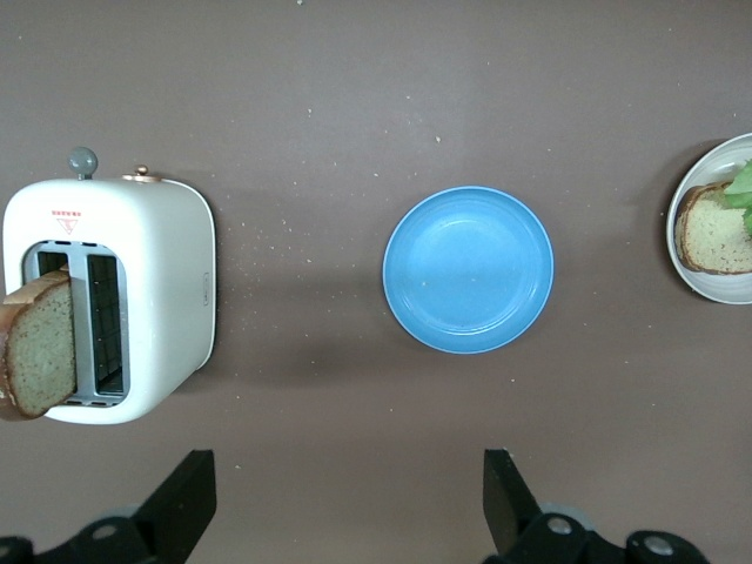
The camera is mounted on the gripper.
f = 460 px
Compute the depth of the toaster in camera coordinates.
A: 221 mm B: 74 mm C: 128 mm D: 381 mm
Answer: D
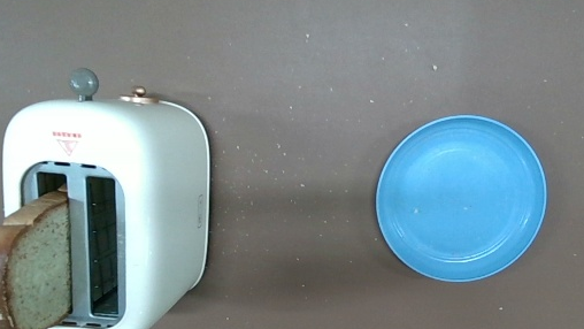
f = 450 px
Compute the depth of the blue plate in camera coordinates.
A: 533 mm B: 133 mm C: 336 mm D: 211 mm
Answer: A
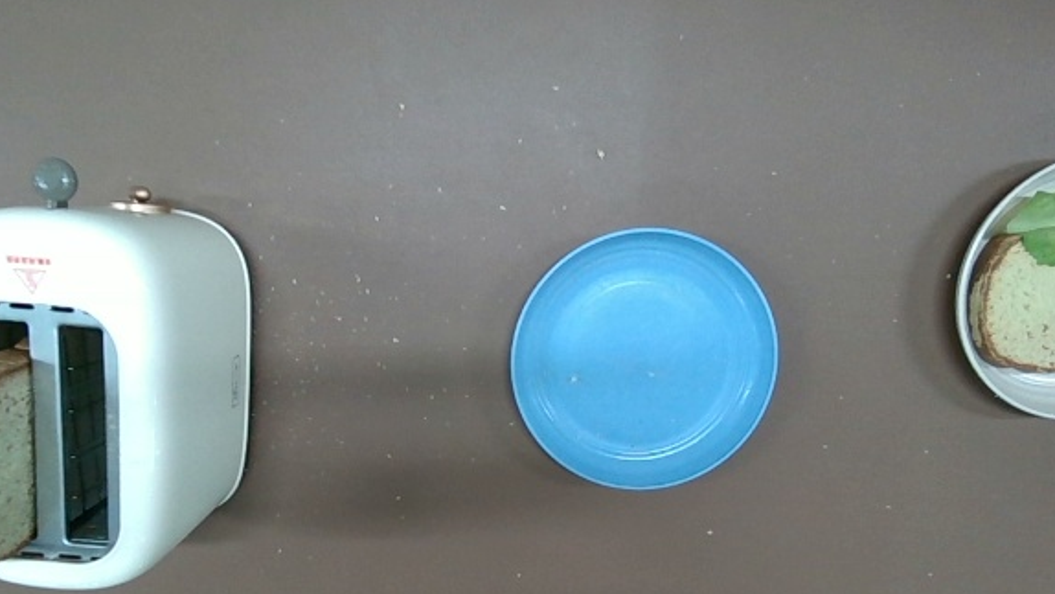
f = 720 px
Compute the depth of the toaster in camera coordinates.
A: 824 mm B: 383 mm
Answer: B
